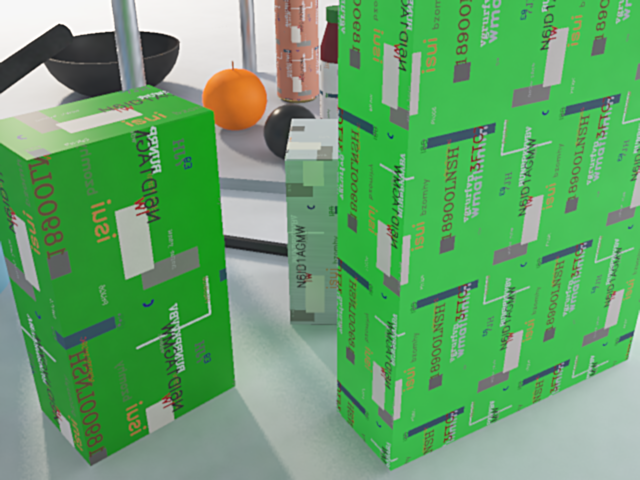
distance camera the box located at 117,262
Tell me briefly.

I'd say 37 cm.

Next: the surface at 502,100 or the bowl located at 105,51, which is closer to the camera? Tell me briefly.

The closer one is the surface at 502,100.

Can you tell how far the surface at 166,138 is from the camera? Tell me briefly.

Approximately 36 cm.

Tell me the distance between the camera and the surface at 504,13. Tell me briefly.

I'd estimate 31 cm.

Is the surface at 233,186 less than 40 cm out from the lens? Return a boolean.

False

distance from the surface at 502,100 to the bowl located at 105,51? Tell me briefly.

~86 cm

